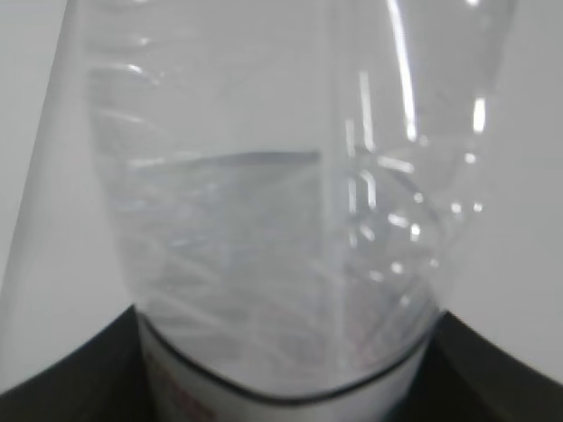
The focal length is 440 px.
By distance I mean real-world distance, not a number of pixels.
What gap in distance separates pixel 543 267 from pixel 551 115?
0.444 feet

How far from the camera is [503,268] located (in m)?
0.371

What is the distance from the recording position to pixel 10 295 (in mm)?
421

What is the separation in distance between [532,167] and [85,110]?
17.19 inches

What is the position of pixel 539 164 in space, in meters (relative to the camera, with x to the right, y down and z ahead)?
(0.222, -0.040, 0.381)

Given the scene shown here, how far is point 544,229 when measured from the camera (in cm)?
36.8

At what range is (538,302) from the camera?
356mm

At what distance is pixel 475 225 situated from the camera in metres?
0.391

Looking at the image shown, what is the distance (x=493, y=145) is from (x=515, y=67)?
0.082 m

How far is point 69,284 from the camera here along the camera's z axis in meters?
0.440

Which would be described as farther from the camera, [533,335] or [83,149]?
[83,149]

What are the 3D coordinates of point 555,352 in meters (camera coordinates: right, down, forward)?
(0.210, 0.109, 0.345)

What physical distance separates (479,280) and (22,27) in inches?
19.84

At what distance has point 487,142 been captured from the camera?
15.82 inches

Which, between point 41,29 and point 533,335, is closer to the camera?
point 533,335

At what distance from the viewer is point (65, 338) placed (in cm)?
43.1

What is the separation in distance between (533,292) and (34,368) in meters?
0.440

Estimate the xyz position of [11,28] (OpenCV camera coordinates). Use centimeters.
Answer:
(-27.4, -18.5, 44.8)

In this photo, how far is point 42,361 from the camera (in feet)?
1.374

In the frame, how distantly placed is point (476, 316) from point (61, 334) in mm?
375
